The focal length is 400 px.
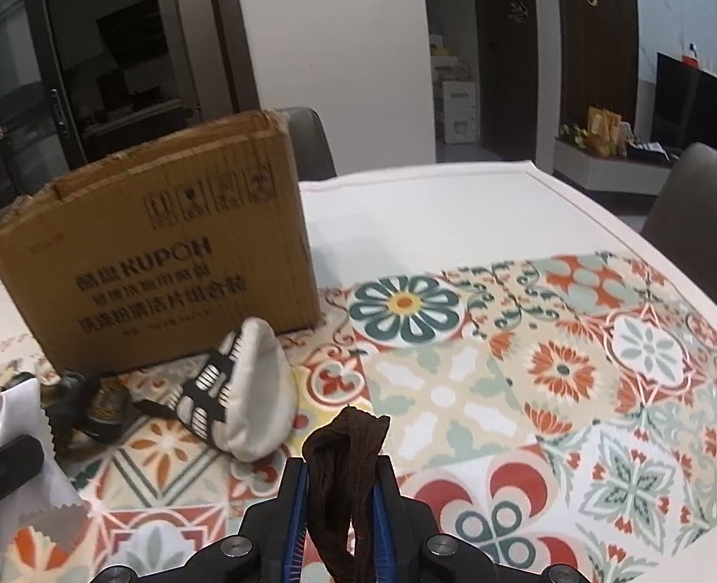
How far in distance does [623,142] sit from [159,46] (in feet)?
11.484

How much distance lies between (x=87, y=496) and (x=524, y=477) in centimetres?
27.0

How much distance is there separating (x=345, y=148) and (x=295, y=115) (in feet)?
2.558

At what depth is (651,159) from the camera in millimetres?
1944

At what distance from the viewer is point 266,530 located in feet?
0.250

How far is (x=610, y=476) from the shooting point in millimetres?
181

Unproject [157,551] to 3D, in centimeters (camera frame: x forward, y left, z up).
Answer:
(16.4, 10.9, -13.7)

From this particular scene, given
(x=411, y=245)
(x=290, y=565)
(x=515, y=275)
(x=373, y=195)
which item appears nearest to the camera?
(x=290, y=565)

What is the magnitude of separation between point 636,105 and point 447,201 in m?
2.673

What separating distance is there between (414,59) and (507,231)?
1.085 meters

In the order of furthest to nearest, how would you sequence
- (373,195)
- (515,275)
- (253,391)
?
(373,195), (515,275), (253,391)

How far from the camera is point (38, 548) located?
15.5 centimetres

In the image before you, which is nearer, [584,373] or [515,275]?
[584,373]

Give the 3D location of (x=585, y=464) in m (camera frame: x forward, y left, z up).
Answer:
(0.190, -0.134, -0.093)

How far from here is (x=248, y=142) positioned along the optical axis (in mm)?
220

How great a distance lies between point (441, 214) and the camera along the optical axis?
0.464 m

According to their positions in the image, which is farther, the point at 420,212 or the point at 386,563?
the point at 420,212

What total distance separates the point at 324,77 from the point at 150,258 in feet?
3.944

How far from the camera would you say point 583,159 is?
6.377 feet

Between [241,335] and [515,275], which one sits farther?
[515,275]

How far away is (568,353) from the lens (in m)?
0.264

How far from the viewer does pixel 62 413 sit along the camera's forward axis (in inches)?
7.69

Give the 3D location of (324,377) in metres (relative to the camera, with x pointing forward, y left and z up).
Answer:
(0.265, 0.023, -0.057)
